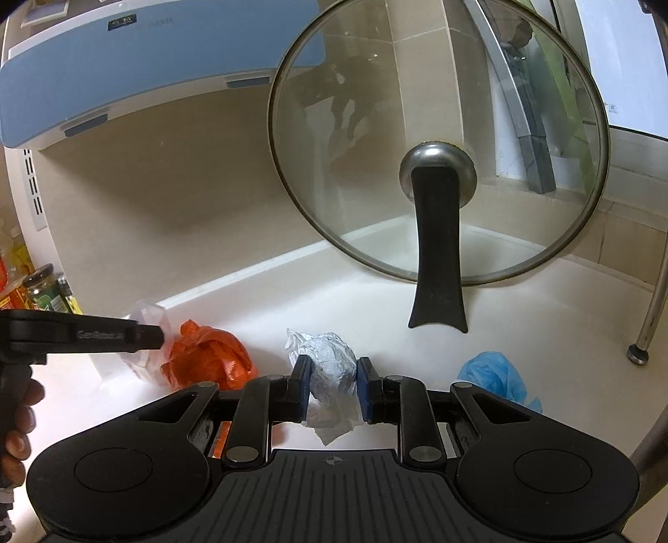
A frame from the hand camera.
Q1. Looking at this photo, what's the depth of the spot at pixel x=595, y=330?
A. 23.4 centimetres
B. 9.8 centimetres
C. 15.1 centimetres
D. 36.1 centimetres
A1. A. 23.4 centimetres

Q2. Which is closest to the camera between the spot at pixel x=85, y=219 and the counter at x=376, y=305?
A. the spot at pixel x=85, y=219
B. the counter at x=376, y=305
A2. A. the spot at pixel x=85, y=219

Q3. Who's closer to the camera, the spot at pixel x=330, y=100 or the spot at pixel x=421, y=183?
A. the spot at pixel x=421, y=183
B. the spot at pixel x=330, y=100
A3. A. the spot at pixel x=421, y=183

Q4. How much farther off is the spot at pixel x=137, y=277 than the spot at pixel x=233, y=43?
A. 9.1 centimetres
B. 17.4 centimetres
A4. A. 9.1 centimetres

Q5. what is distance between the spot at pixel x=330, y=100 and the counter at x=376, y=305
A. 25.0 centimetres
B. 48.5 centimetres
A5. A. 25.0 centimetres

